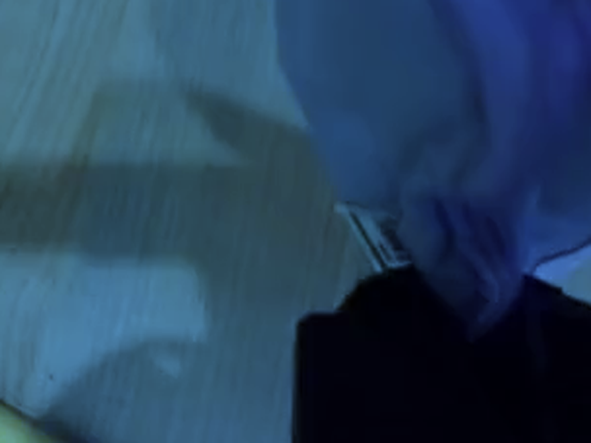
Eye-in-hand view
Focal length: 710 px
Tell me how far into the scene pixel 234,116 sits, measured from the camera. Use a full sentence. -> The distance between the lens and pixel 234,116 is 24 cm.
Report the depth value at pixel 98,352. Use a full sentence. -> Pixel 98,352 lies at roughly 23 cm from the camera.
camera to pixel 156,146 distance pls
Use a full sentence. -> The camera sees pixel 156,146 at a depth of 24 cm.
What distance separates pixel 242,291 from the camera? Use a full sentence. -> The image puts pixel 242,291 at a depth of 24 cm.
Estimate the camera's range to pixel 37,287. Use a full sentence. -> Along the camera's viewing axis, pixel 37,287 is 22 cm out.
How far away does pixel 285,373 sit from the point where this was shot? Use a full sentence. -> The range from the camera to pixel 285,373 is 24 cm.
